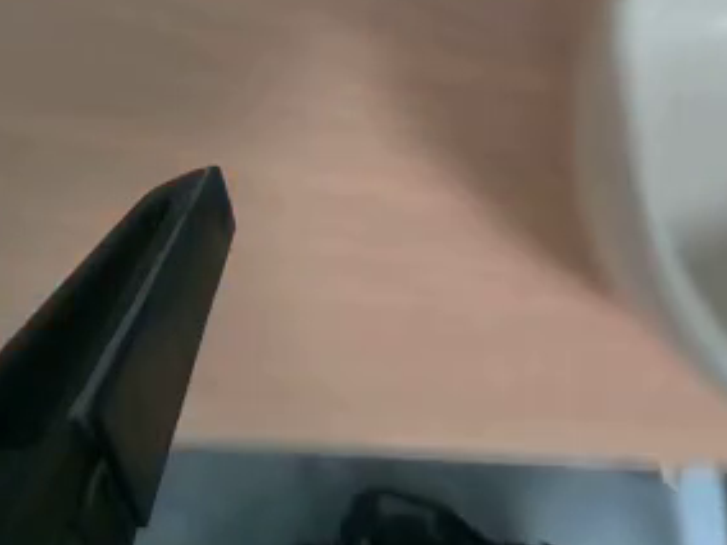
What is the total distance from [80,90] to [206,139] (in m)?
0.030

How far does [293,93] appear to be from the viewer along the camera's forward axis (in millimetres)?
212

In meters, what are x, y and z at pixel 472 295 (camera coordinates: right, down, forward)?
(0.029, 0.006, 0.220)

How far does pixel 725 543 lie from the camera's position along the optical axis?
1.037 metres

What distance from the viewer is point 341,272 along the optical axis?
214 millimetres

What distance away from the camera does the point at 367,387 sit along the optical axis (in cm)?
21.3

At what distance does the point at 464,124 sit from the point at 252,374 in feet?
0.275

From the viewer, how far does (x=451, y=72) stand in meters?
0.219

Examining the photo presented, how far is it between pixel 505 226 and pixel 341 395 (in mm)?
61

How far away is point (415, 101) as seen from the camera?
0.714 feet

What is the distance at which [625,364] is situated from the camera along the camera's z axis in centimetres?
22.2

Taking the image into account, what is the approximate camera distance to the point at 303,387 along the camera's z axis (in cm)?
21.0

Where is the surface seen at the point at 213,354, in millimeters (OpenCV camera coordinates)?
(-34, 19, 207)

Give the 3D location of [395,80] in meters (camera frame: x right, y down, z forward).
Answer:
(0.009, -0.050, 0.217)

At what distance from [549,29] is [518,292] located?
0.240 ft

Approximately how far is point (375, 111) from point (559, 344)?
0.079 metres

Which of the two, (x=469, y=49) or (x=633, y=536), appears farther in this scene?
(x=633, y=536)

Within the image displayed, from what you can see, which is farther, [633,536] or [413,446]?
[633,536]

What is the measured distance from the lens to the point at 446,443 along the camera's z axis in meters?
0.216

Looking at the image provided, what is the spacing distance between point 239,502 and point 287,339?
2.472 feet
